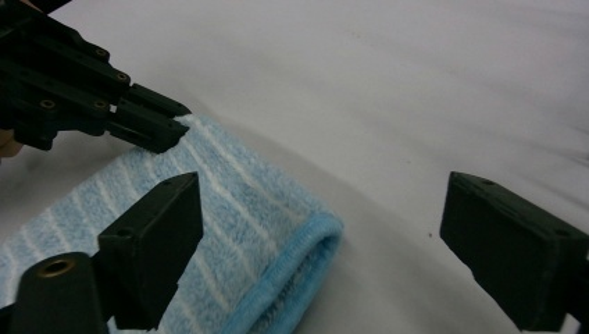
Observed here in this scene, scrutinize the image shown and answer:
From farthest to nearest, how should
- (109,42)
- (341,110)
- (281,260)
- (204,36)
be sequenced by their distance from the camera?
(109,42)
(204,36)
(341,110)
(281,260)

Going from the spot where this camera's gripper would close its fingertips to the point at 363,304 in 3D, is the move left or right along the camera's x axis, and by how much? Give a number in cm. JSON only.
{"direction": "right", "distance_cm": 2.1}

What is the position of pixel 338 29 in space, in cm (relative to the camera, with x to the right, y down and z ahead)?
(3.4, -10.6, 23.3)

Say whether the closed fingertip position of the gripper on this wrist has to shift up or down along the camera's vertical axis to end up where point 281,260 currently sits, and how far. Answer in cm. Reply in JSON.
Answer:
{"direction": "down", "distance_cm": 2.7}

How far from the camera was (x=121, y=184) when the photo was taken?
0.550 feet

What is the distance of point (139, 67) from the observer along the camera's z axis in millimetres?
269

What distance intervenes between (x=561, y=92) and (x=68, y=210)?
273 millimetres

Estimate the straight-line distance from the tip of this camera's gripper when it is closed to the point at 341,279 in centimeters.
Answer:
5.1

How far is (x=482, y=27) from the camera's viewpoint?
0.656ft

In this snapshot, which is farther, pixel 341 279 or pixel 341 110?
pixel 341 110

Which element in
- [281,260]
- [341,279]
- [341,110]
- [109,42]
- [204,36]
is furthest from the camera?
[109,42]

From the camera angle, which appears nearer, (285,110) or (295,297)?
(295,297)

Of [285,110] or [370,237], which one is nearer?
[370,237]

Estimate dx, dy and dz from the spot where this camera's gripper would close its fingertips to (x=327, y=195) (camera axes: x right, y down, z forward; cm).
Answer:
(0.9, 0.9, 4.6)

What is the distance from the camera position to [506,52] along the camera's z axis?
0.605 feet

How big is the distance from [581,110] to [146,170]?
0.762 feet

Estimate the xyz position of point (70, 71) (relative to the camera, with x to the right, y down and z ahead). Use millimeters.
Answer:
(-128, -54, 172)

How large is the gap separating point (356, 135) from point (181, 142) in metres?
0.10

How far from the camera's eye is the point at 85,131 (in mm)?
161

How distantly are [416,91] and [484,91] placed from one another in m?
0.04

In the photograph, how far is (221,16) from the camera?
0.29 meters

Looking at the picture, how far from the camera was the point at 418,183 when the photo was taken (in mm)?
151

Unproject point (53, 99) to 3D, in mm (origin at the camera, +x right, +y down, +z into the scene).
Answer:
(-117, -33, 145)

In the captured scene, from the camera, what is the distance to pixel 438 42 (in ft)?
0.66

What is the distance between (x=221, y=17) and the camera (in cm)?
28.4

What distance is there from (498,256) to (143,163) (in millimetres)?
171
